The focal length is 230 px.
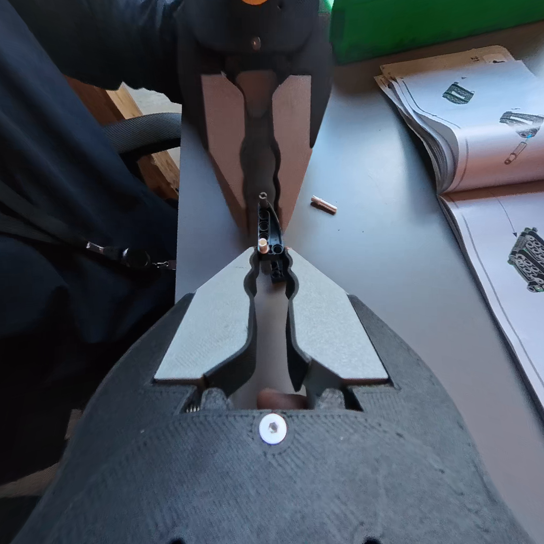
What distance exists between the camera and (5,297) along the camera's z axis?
0.580ft

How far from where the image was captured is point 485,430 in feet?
0.410

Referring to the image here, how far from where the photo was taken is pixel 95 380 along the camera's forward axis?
27.1 cm

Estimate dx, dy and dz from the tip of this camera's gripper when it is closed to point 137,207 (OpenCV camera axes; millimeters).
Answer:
(-167, -66, 130)

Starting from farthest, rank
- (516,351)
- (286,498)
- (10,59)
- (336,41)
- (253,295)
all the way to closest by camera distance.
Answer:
(336,41)
(10,59)
(516,351)
(253,295)
(286,498)

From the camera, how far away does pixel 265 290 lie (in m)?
0.174

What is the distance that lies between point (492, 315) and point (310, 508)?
0.569 ft

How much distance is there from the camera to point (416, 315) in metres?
0.153

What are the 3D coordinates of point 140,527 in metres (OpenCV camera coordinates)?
(-0.022, 0.042, 0.037)

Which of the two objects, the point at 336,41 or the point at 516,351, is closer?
the point at 516,351

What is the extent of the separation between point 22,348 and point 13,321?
0.028m

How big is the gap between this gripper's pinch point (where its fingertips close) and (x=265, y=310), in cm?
4.5

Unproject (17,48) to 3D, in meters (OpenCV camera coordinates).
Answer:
(-0.213, -0.187, 0.191)

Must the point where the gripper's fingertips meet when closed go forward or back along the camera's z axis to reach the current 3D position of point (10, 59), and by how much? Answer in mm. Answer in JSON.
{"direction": "forward", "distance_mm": 31}

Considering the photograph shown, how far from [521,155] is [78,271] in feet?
1.229

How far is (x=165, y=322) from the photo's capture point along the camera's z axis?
8.1cm

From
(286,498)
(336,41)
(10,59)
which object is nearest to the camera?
(286,498)

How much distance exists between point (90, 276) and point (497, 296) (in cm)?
34.2

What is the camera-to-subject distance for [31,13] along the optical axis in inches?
8.72

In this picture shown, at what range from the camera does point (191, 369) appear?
66 millimetres

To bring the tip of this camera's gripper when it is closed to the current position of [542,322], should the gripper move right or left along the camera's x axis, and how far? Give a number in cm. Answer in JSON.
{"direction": "right", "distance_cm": 16.7}

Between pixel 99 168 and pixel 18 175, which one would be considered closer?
pixel 18 175

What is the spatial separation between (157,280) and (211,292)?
225 mm

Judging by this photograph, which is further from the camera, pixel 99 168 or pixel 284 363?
pixel 99 168

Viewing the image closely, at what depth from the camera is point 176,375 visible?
64mm

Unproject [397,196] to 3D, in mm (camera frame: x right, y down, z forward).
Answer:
(106, -63, 192)

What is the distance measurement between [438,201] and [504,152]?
0.149ft
